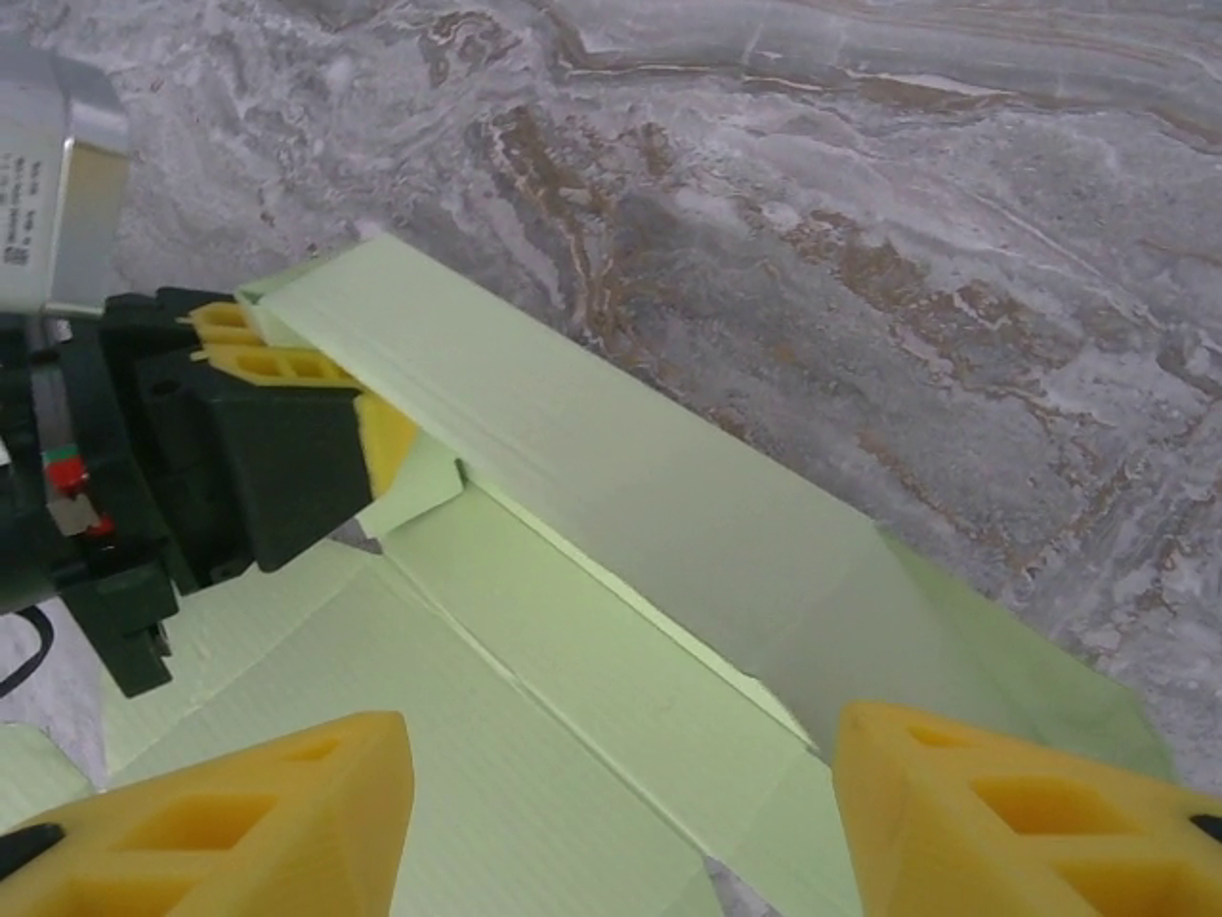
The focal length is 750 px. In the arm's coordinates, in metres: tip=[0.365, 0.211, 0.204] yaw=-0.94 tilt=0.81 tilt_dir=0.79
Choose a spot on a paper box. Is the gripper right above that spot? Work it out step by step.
Paper box: pixel (621, 621)
Where the gripper would land: (694, 736)
Gap right in the picture ~ -0.022 m
Gap up in the picture ~ 0.033 m
Picture right, in the arm's axes = (cos(yaw), sin(yaw)) = (cos(-0.94), sin(-0.94)) = (0.590, -0.808)
Picture up, in the arm's axes = (-sin(yaw), cos(yaw)) = (0.808, 0.590)
Move = gap right * picture right + gap up * picture up = -0.022 * (0.590, -0.808) + 0.033 * (0.808, 0.590) = (0.014, 0.037) m
New position = tip + move = (0.365, 0.211) + (0.014, 0.037) = (0.379, 0.248) m
Distance to move = sqrt(0.014**2 + 0.037**2) = 0.040 m
Lined up (within 0.02 m)? 0.040 >= 0.02, so no
